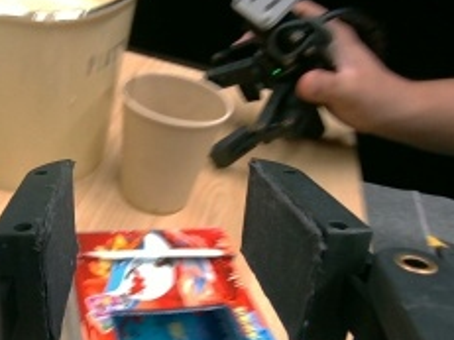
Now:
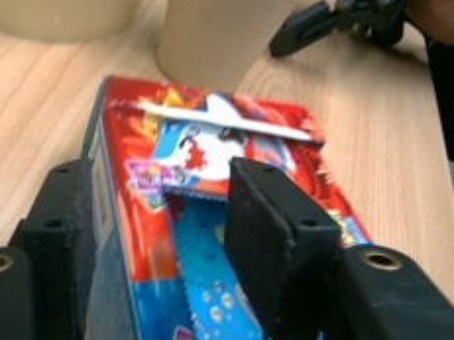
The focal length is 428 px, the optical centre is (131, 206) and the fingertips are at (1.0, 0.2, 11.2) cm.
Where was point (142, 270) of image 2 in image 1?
out of view
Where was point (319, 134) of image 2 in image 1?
[230, 249]
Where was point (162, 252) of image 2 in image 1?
out of view
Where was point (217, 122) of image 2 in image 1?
[150, 257]
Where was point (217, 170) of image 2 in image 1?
[153, 290]
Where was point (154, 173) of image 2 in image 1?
[106, 303]
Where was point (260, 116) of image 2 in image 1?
[184, 244]
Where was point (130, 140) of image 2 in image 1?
[90, 281]
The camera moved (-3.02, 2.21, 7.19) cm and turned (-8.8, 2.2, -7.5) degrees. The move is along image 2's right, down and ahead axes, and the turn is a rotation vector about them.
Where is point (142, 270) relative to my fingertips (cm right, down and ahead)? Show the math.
In image 1: out of view, so can't triangulate
Estimated depth ~ 10.9 cm
Right of the camera = (x - centre x) * depth / focal length = (142 - 131) * 10.9 / 428 = 0.3 cm
Down from the camera = (y - centre y) * depth / focal length = (270 - 206) * 10.9 / 428 = 1.6 cm
Offset = (right, down, depth) - fingertips = (0.3, 1.6, 10.9) - (1.0, 0.2, 11.2) = (-0.7, 1.4, -0.3) cm
Would closing now pinch that exact spot? maybe
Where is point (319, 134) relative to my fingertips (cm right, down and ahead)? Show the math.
In image 1: (230, 249)
Lens distortion: small
Without the rotation = (230, 249) rotated by (8.8, -2.2, 7.5) degrees = (210, 195)
Parallax in x = 210 - 319 = -109 px
Pixels from centre = 210 - 131 = 79 px
Depth = (focal length * move right - pixels from centre * move ahead) / parallax = (428 * (-3.02) - 79 * 7.19) / (-109) = (-1292.56 - 568.01) / (-109) = -1860.57 / (-109) = 17.1 cm
Right of the camera = (x - centre x) * depth / focal length = (319 - 131) * 17.1 / 428 = 7.5 cm
Down from the camera = (y - centre y) * depth / focal length = (134 - 206) * 17.1 / 428 = -2.9 cm
Offset = (right, down, depth) - fingertips = (7.5, -2.9, 17.1) - (1.0, 0.2, 11.2) = (6.5, -3.1, 5.9) cm
Would closing now pinch that exact spot? no
